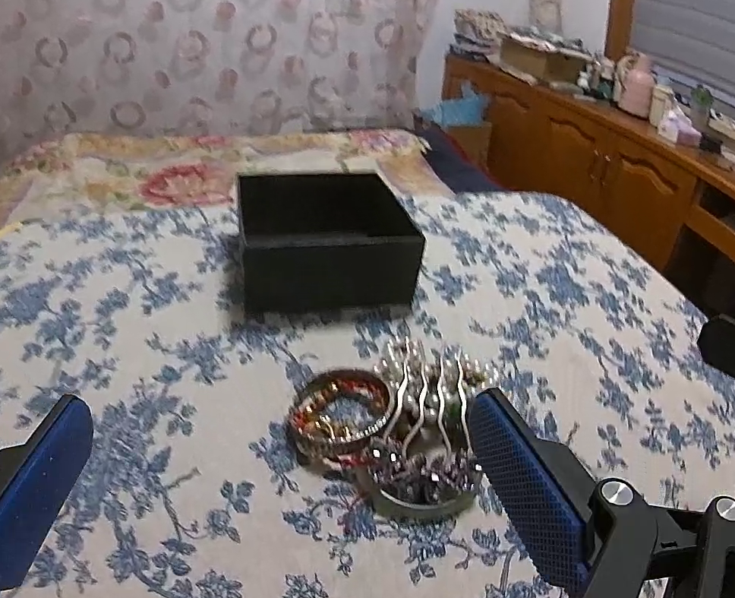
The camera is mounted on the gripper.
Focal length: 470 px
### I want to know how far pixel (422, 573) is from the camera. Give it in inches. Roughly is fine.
8 inches

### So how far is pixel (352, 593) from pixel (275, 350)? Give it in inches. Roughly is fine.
7 inches

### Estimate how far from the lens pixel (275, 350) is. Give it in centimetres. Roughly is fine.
30 centimetres

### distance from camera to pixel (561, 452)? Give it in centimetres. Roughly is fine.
9 centimetres

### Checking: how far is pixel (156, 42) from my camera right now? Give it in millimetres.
1665 millimetres

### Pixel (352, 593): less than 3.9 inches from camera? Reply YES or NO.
NO

